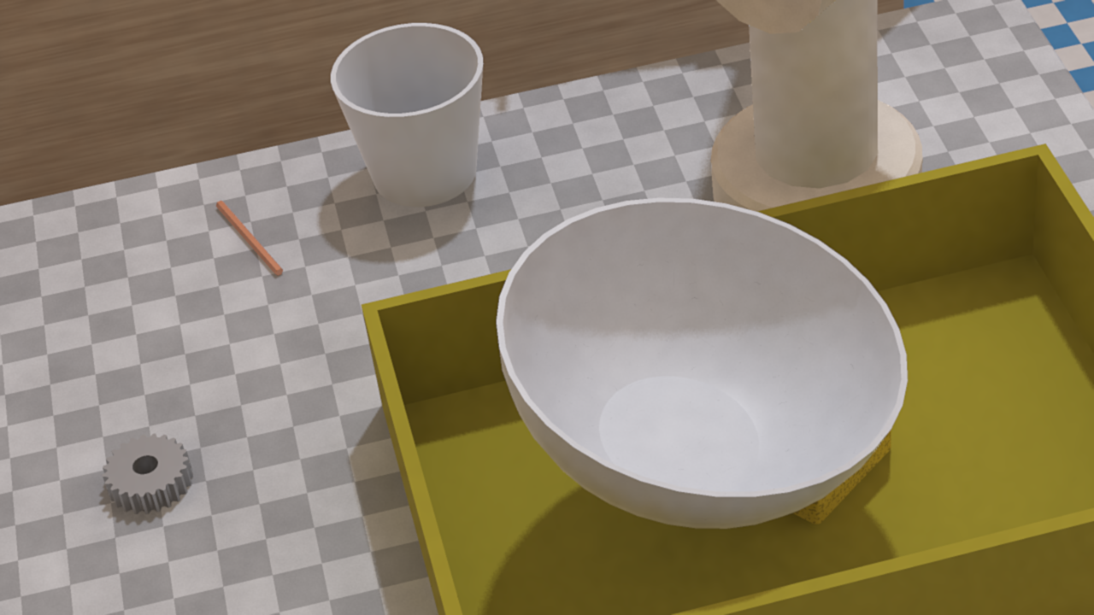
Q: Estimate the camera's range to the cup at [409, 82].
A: 1.43 m.
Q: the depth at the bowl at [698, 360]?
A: 1.21 m.
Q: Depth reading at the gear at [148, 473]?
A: 1.25 m.
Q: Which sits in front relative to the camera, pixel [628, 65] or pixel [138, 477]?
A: Pixel [138, 477].
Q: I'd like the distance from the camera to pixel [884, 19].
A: 1.50 m.
